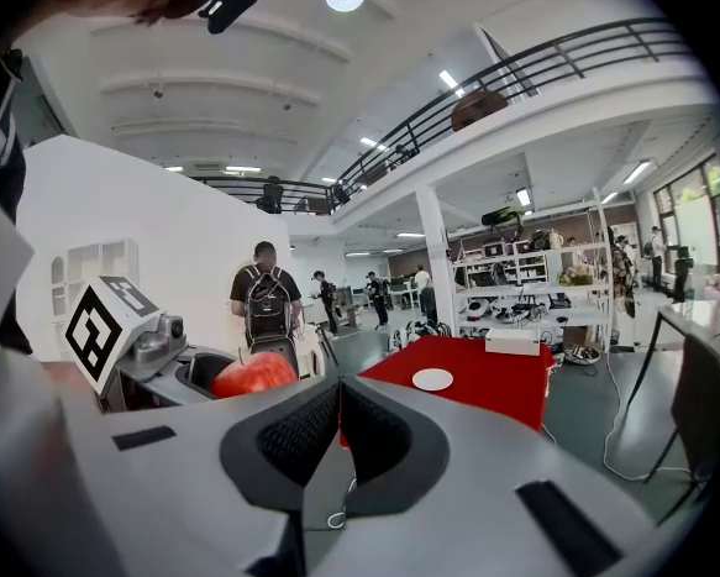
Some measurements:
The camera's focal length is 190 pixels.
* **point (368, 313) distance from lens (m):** 6.12
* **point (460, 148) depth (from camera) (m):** 1.96
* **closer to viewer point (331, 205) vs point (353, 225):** point (353, 225)
